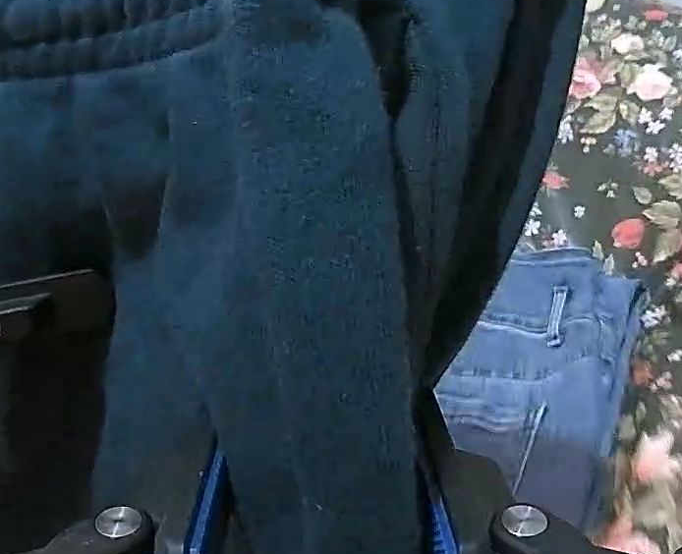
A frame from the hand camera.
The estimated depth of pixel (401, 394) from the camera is 81 millimetres.
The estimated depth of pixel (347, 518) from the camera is 78 millimetres.
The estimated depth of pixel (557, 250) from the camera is 433 millimetres.
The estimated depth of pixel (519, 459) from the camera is 330 millimetres.
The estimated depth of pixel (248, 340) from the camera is 92 millimetres.
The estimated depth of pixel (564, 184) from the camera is 488 millimetres.
